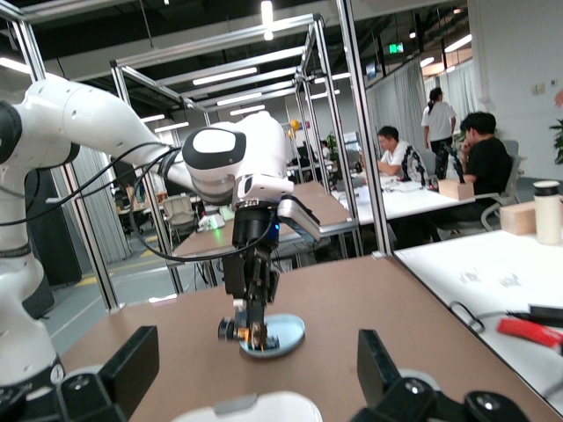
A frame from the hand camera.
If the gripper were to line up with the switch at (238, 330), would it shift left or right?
left
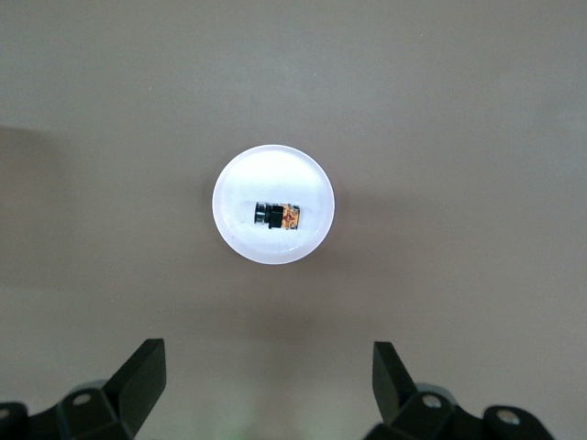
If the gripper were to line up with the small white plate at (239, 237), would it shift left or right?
left
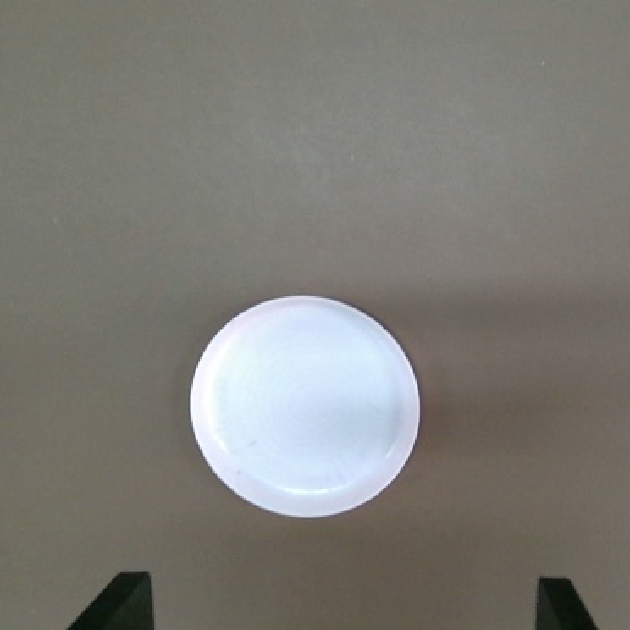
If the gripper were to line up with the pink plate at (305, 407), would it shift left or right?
left
